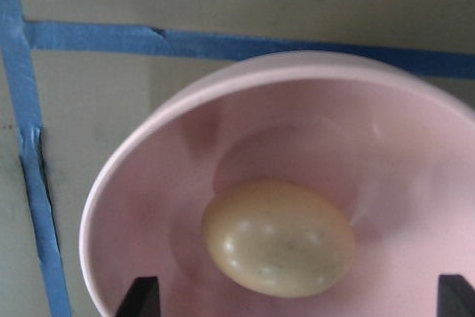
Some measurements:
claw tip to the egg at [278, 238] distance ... 1.8 centimetres
